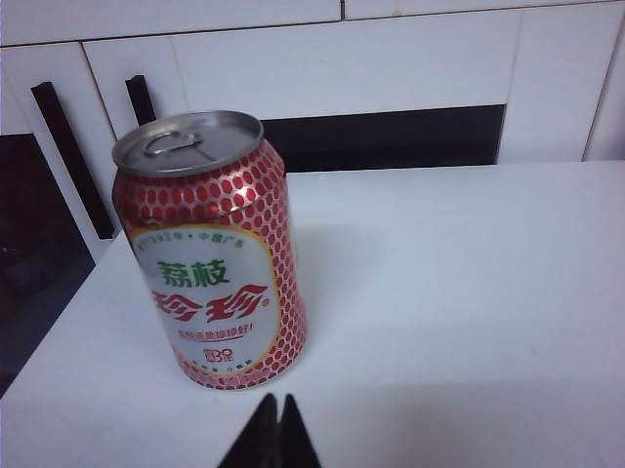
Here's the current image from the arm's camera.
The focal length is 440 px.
Which way should the end effector shift to line up with the can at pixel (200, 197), left or right?
Pretty sure it's left.
How far to the left or right of where the gripper is pointing is the handle at pixel (44, 93), in centimeters?
21.3 centimetres left to line up with the handle at pixel (44, 93).
What's the camera's distance to the can, in centimeters?
14.7 centimetres or so.
How far forward, along the gripper's axis, is the handle at pixel (44, 93) from the tips of the jaws, in centimeters?
Estimated 29.0 centimetres.
